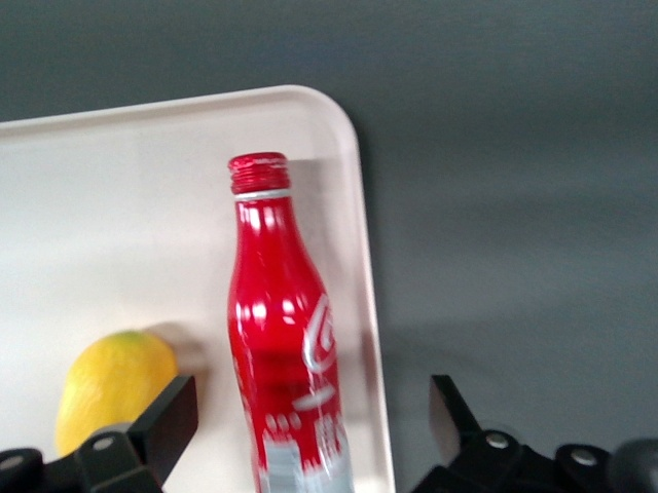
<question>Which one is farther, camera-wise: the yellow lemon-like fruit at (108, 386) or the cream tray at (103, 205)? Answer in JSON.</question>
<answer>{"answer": "cream tray"}</answer>
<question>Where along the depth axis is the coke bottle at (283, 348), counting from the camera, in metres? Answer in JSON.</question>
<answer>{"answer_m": 0.164}</answer>
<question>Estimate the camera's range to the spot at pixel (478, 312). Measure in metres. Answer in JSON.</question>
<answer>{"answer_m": 0.225}</answer>
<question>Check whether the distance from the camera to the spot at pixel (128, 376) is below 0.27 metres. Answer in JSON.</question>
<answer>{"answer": true}</answer>
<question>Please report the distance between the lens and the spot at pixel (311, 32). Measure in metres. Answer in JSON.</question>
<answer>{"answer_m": 0.209}</answer>
